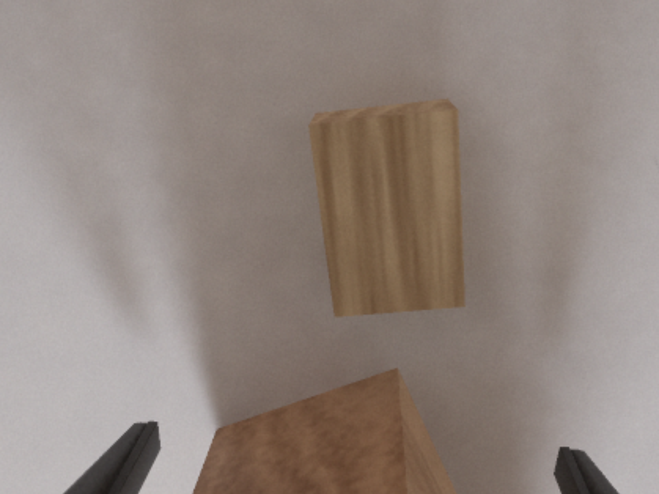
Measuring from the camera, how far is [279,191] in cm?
12.4

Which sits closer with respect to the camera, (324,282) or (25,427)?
(324,282)

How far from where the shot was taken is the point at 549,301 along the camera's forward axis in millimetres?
129

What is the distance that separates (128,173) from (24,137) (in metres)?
0.022

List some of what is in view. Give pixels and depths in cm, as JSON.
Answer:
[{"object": "block", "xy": [390, 206], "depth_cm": 10.8}]

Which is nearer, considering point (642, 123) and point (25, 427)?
point (642, 123)

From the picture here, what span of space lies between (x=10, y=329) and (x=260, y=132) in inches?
3.14

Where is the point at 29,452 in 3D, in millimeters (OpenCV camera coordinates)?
(-81, 55, 156)

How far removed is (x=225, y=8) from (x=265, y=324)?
2.71 inches

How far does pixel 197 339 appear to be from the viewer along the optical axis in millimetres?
139

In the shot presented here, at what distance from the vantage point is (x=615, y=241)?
4.84 inches

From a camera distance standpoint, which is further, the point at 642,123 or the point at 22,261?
the point at 22,261

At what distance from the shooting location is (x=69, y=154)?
0.407 ft

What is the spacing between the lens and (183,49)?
115 millimetres

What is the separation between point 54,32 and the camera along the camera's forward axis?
0.378 ft

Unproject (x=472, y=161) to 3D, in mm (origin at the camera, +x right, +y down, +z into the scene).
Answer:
(30, -18, 119)

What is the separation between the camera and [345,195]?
108 mm

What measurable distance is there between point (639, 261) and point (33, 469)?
6.42 inches
